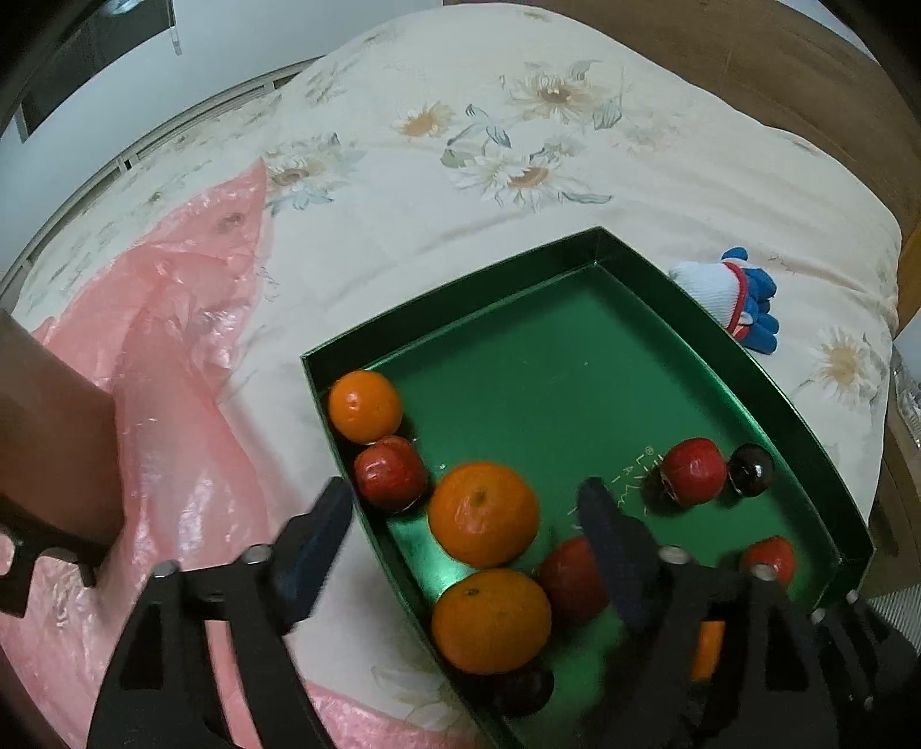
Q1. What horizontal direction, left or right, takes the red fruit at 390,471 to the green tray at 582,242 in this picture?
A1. right

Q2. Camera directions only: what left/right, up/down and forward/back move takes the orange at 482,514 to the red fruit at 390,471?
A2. left: 3.8 cm, up: 1.2 cm, forward: 2.0 cm

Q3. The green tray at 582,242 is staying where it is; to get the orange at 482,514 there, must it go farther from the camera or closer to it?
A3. farther

